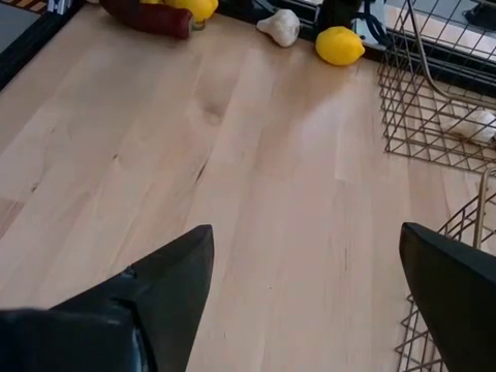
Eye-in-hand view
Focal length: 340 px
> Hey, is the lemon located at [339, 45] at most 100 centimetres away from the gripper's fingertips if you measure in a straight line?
Yes.
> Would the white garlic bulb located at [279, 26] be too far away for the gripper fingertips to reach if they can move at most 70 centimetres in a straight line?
No.
